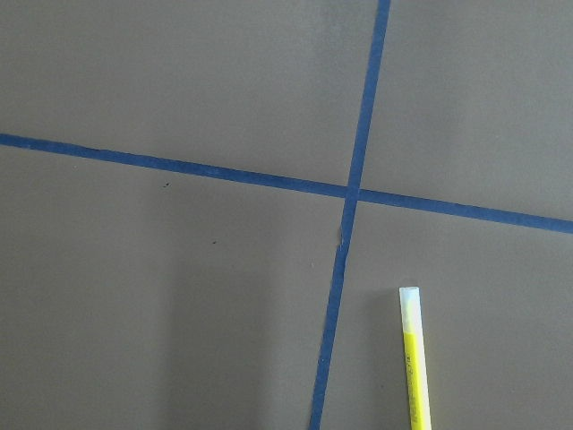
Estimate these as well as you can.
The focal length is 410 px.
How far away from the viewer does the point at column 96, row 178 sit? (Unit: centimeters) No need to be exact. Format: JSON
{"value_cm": 36}

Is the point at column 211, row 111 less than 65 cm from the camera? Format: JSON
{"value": true}

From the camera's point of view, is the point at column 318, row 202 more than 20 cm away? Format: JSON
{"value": true}

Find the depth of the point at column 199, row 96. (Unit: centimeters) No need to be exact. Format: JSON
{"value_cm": 36}

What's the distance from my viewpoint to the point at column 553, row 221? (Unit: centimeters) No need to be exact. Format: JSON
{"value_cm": 34}

